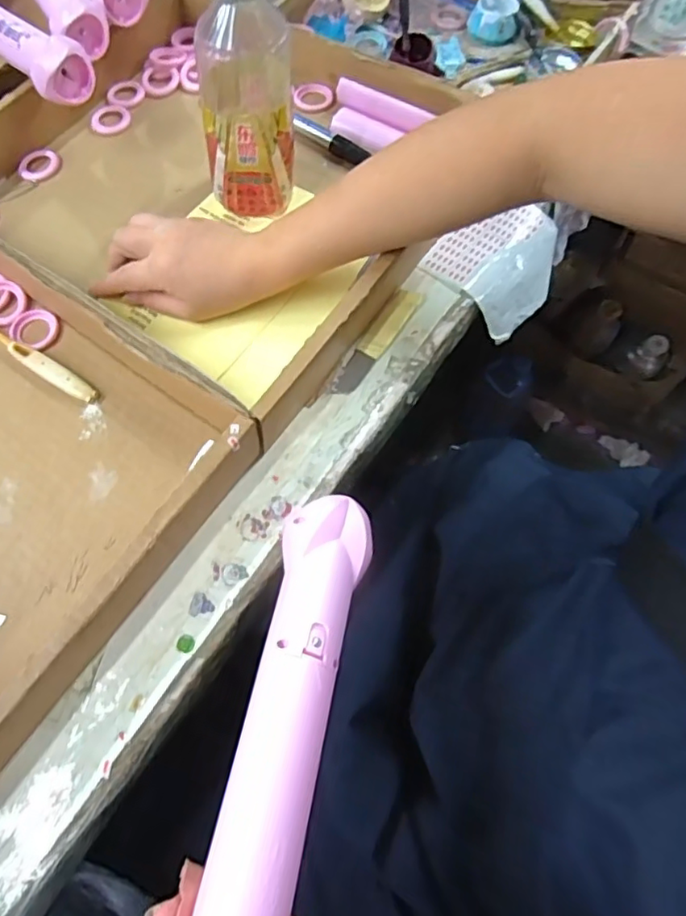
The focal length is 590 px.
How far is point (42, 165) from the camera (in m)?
0.540
